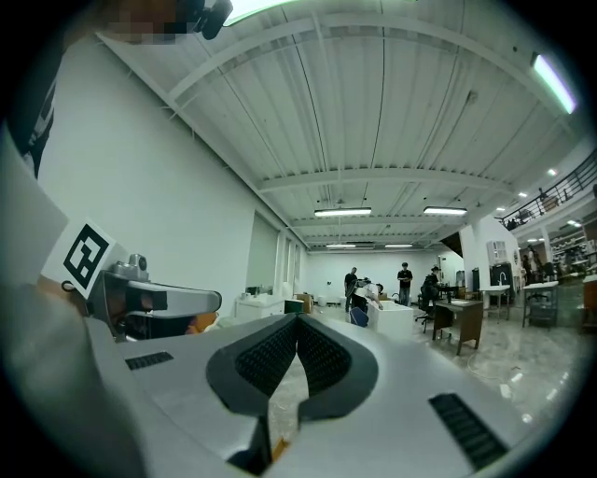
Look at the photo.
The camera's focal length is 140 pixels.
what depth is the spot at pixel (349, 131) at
138.7 cm
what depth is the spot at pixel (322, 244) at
491.4 cm
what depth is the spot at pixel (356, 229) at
433.9 cm
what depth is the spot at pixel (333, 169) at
207.7 cm
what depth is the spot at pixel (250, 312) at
195.8 cm
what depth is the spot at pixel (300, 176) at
221.2 cm
